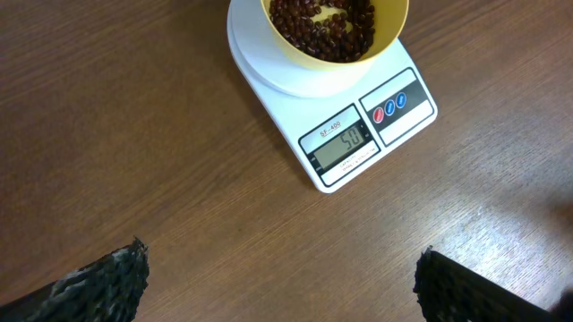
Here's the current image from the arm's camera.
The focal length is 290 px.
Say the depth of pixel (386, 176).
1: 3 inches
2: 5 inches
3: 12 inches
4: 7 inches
3

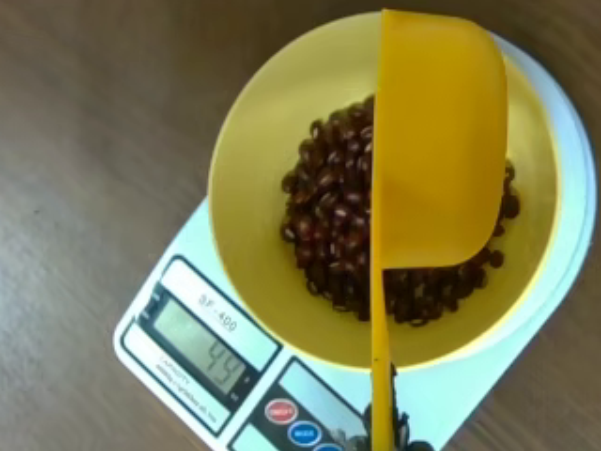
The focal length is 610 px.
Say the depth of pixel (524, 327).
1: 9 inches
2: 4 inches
1

